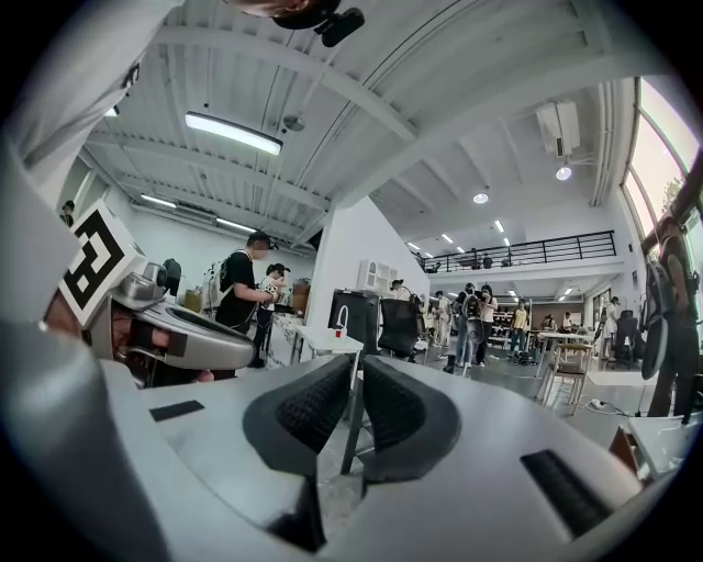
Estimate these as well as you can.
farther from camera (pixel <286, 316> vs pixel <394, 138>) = Pixel <286, 316>.
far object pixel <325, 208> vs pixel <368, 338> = Pixel <325, 208>.
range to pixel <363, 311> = 7.1 ft.
